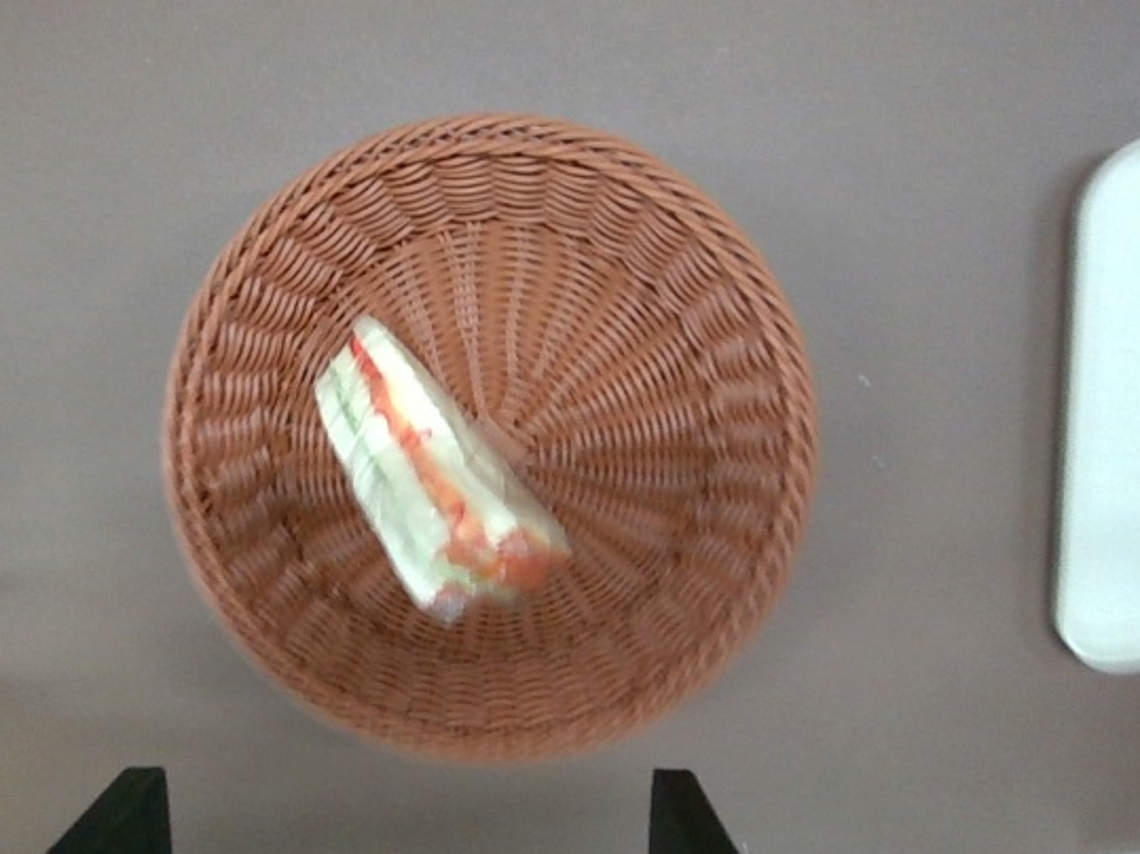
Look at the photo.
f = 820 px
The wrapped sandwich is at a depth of 30.5cm.
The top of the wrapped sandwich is 13.2cm above the table.
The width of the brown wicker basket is 29.0cm.
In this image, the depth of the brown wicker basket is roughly 39.8cm.
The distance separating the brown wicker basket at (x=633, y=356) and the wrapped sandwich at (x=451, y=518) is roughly 14.8cm.
